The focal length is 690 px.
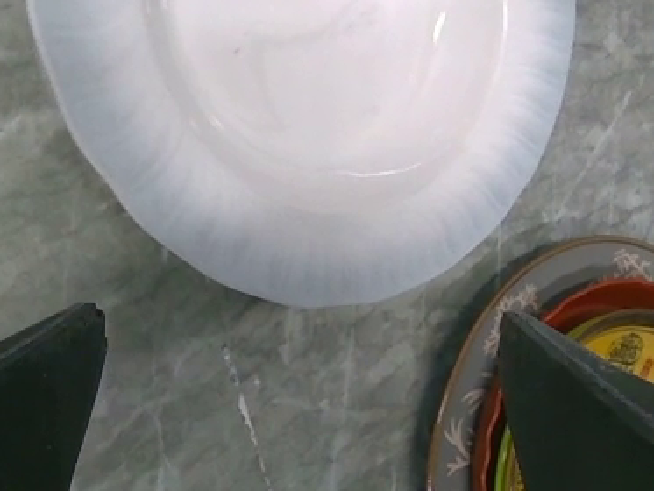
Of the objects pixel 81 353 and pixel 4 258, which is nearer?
pixel 81 353

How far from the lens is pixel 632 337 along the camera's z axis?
321 millimetres

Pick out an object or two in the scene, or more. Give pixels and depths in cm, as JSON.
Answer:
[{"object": "white plate", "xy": [295, 28], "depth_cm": 24.8}]

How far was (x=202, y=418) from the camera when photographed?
26.0 cm

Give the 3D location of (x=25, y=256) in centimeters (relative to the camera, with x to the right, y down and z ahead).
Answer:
(-10.3, 0.4, 23.4)

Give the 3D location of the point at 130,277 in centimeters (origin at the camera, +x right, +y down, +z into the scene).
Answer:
(-7.1, 1.2, 25.0)

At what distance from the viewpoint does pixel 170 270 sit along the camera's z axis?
0.257 m

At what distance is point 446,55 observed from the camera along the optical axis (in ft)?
0.904

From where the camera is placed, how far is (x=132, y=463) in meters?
0.248

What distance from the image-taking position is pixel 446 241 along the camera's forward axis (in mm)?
261

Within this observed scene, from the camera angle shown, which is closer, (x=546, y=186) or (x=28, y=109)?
(x=28, y=109)

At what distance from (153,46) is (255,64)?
1.95 inches

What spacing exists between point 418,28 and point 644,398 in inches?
8.20

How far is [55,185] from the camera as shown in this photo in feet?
0.784

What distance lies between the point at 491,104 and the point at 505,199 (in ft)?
0.125

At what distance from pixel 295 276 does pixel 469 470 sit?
0.420 feet

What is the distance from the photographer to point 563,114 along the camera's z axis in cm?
34.9

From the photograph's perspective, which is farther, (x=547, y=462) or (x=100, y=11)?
(x=100, y=11)
